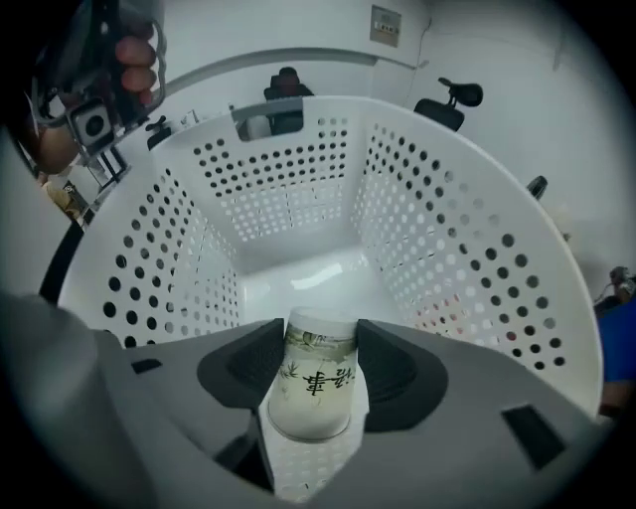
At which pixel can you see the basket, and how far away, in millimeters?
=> <447, 248>, 120 mm
